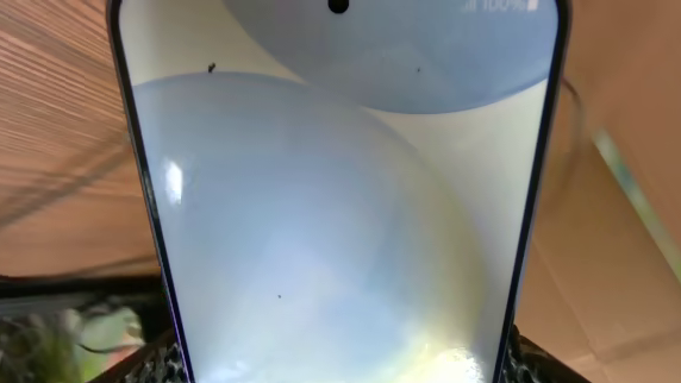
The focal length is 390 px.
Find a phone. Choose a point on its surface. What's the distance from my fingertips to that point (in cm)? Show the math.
Where the fingertips would meet: pixel (348, 351), depth ≈ 9.5 cm
Phone: pixel (342, 118), depth ≈ 6.6 cm
Ahead = object depth − fingertip depth = 6.6 − 9.5 = -2.9 cm
Right of the fingertips ≈ -0.1 cm
Down from the fingertips ≈ -5.0 cm
Straight-line distance = √(ahead² + right² + down²) = √((-2.9)² + (-0.1)² + (-5.0)²) = 5.8 cm
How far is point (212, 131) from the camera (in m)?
0.067
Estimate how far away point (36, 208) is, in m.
0.283
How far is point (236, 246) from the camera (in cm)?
7.4
